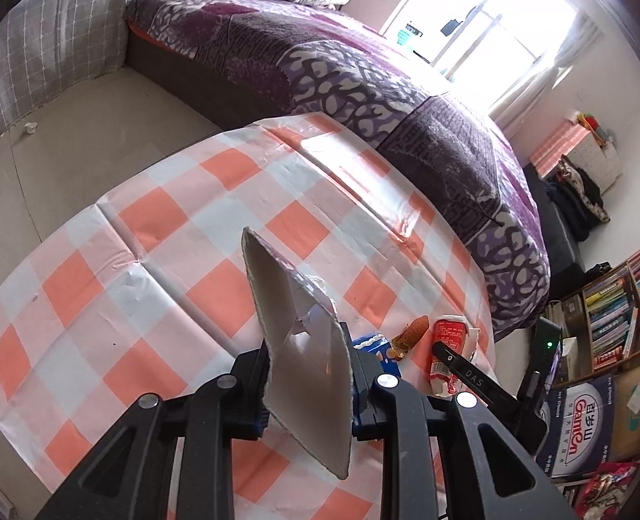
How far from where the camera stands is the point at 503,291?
47.9 cm

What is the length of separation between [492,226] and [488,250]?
0.05m

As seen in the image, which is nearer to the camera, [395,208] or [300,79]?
[395,208]

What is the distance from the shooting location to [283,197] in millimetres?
301

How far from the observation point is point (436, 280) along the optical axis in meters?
0.35

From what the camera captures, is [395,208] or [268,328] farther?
[395,208]

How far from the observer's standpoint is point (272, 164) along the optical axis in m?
0.32

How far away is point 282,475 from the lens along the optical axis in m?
0.17

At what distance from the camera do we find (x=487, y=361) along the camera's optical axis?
0.35 m

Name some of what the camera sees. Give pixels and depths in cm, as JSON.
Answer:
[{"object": "checked tablecloth", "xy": [150, 225], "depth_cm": 21.7}]

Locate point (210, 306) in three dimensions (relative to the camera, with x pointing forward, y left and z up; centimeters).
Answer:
(21.4, 9.5, -4.1)

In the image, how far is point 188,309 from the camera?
203 millimetres

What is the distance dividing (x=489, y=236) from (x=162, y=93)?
3.452ft

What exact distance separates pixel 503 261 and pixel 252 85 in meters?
0.68

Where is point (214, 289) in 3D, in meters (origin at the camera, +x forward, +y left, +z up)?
(0.222, 0.094, -0.027)

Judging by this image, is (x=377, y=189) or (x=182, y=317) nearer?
(x=182, y=317)

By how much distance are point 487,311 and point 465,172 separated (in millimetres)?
270

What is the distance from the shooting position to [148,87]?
0.64 m
